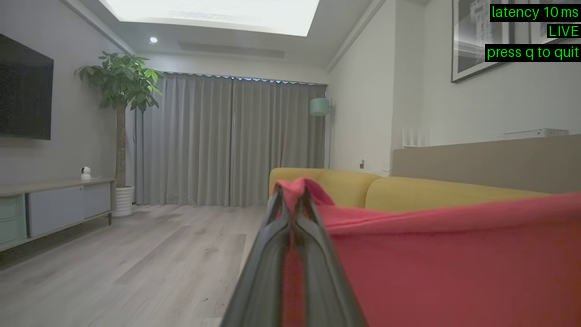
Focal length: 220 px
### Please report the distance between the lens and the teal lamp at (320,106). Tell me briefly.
Around 310 cm.

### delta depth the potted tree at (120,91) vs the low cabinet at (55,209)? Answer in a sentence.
The potted tree at (120,91) is 87 cm farther back.

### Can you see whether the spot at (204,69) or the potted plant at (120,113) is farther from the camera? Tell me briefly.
The spot at (204,69), I'd say.

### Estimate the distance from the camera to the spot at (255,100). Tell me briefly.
Around 345 cm.

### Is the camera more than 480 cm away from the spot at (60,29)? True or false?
false

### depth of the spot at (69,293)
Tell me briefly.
Looks like 110 cm.

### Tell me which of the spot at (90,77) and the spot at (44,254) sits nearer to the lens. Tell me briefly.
Going with the spot at (44,254).

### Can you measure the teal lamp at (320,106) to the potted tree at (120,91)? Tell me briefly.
About 243 cm.

